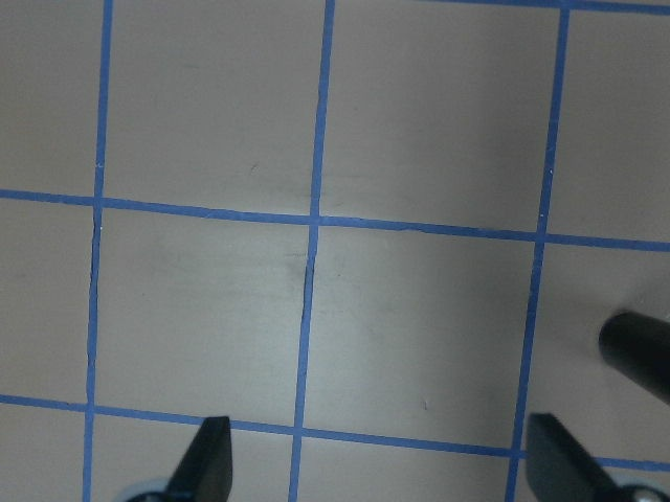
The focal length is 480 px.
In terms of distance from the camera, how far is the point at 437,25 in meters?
0.50

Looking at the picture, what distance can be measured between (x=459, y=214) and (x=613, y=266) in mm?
171

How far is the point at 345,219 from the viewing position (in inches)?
20.43

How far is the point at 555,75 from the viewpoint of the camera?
0.49 m

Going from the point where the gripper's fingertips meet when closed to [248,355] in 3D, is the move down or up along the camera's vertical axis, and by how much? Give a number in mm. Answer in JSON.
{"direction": "down", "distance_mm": 58}

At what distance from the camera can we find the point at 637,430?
520 mm

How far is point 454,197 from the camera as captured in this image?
1.675 feet

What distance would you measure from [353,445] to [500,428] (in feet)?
0.53

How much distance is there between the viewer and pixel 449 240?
0.51 meters

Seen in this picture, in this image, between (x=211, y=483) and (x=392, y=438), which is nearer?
(x=211, y=483)

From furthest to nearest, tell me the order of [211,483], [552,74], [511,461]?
[511,461] → [552,74] → [211,483]

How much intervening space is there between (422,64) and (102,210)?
14.94 inches

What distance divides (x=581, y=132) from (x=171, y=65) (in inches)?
17.16

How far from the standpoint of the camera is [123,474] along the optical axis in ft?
1.82

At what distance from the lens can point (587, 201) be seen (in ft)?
1.65

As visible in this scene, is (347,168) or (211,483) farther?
(347,168)

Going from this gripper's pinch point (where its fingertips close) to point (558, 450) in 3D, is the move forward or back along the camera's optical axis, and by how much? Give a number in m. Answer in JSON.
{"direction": "back", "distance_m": 0.036}

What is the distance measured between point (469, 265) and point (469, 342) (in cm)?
8.4

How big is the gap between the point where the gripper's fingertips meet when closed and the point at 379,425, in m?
0.40

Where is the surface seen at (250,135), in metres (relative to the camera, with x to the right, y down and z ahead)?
(-0.095, -0.123, 0.517)

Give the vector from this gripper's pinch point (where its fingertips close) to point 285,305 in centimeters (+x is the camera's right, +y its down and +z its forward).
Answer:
(-7.1, 0.3, 36.9)

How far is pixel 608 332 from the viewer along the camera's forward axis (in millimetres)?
496

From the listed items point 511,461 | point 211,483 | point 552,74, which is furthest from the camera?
point 511,461

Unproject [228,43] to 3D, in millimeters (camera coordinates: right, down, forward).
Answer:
(-117, -219, 511)

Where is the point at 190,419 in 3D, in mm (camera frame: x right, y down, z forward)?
(-169, 192, 546)

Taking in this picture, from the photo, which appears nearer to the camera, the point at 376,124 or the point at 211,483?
the point at 211,483

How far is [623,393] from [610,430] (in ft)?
0.14
